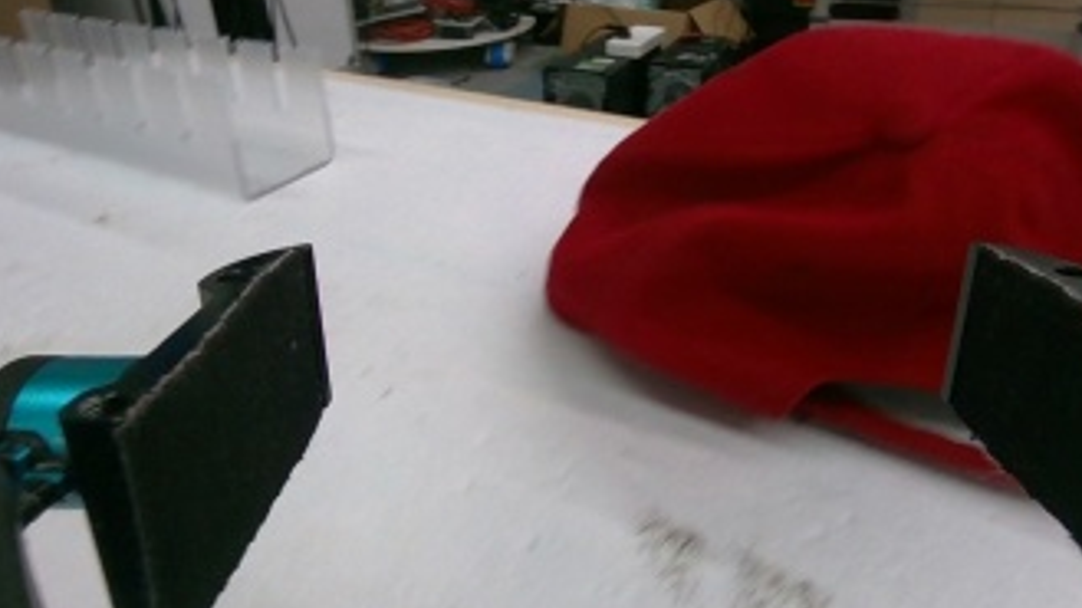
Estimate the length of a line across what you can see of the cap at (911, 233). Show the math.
Real span: about 12.7 cm
Edge pixels: (854, 433), (967, 38)
Apparent span = sqrt((967 - 854)^2 + (433 - 38)^2) = 411 px
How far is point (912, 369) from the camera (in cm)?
20.3
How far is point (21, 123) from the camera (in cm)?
46.5
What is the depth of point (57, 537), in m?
0.195
